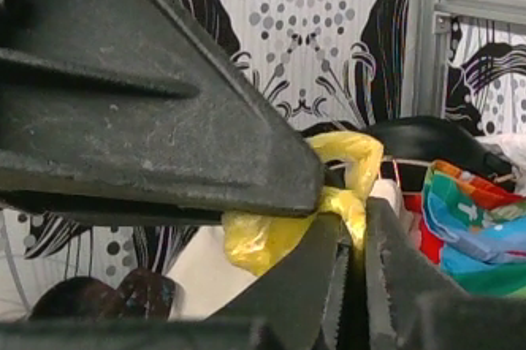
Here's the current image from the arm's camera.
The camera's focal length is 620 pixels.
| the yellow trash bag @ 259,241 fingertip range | 0.025m |
